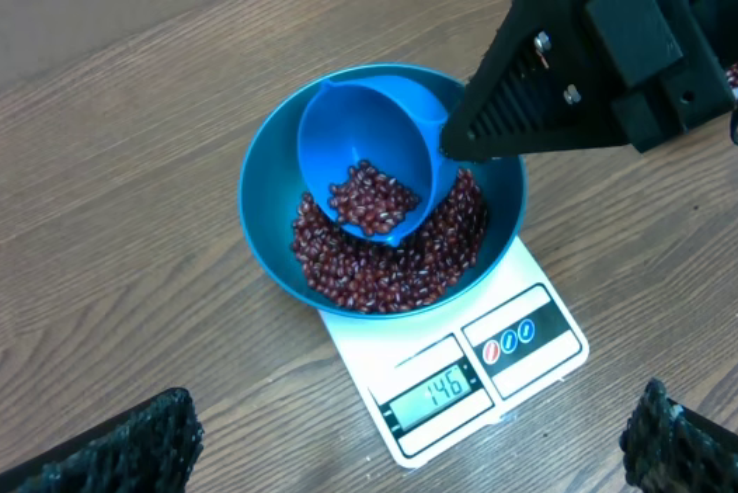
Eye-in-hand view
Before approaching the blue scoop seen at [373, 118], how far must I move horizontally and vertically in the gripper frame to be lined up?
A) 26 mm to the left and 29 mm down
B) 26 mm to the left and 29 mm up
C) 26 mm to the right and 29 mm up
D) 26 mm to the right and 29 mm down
B) 26 mm to the left and 29 mm up
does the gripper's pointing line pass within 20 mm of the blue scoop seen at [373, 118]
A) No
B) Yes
A) No
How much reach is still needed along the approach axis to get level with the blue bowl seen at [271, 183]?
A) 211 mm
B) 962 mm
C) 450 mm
A) 211 mm
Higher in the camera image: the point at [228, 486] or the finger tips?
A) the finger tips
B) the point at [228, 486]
A) the finger tips
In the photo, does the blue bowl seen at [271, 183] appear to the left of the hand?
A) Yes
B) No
A) Yes
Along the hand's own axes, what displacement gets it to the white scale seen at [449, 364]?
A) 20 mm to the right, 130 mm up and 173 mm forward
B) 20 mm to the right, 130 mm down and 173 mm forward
B) 20 mm to the right, 130 mm down and 173 mm forward
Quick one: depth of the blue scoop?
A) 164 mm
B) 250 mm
B) 250 mm
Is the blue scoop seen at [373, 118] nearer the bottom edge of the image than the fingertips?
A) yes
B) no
B) no
